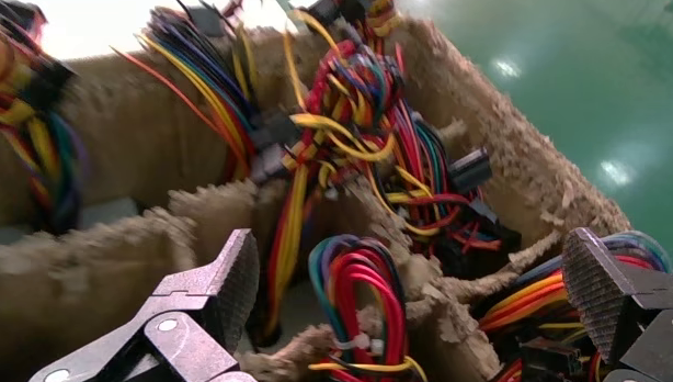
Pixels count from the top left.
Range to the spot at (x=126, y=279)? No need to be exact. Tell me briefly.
Its depth is about 22 cm.
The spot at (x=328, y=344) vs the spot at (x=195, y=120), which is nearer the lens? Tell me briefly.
The spot at (x=328, y=344) is closest.
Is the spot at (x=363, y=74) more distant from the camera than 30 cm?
no
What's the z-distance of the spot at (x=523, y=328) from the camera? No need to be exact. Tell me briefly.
I'd say 21 cm.
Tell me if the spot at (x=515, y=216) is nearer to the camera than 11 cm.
no
